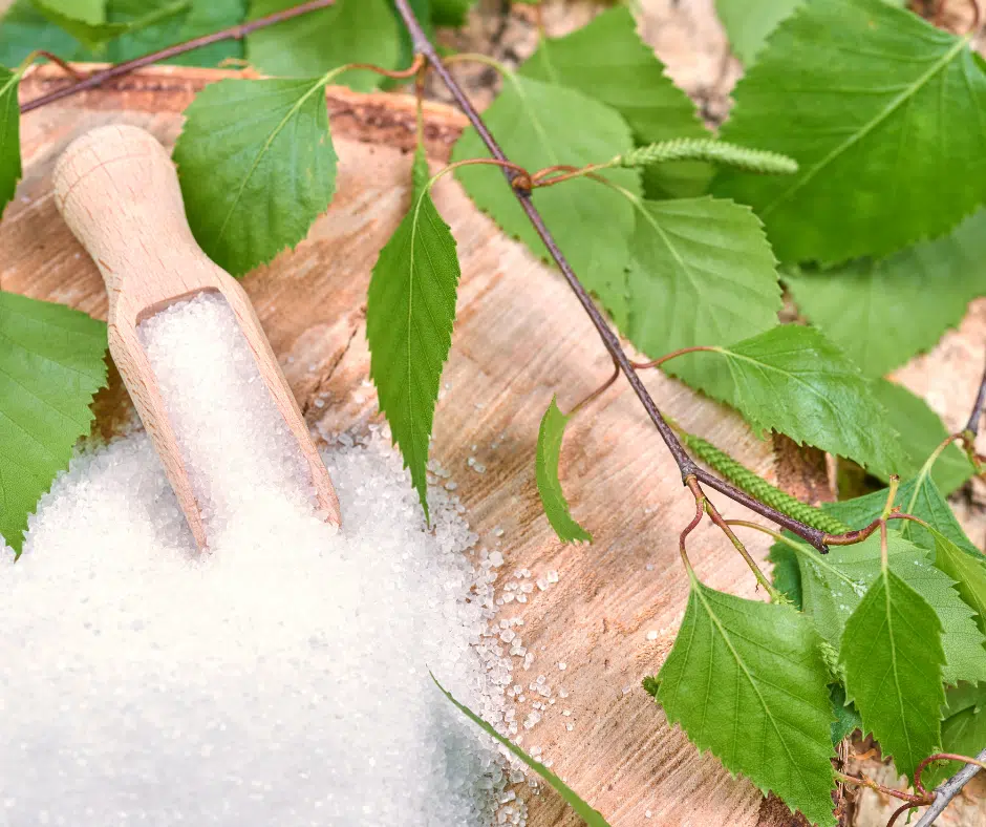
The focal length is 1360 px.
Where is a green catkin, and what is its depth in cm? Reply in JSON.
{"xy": [708, 154], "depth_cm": 19.6}
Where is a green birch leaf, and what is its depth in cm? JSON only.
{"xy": [413, 324], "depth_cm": 18.8}
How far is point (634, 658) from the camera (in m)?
0.20
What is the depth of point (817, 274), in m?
0.23
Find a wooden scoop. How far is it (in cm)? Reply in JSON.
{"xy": [155, 279], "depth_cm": 19.9}
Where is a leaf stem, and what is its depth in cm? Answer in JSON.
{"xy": [733, 539], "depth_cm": 18.4}
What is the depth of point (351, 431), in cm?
21.2
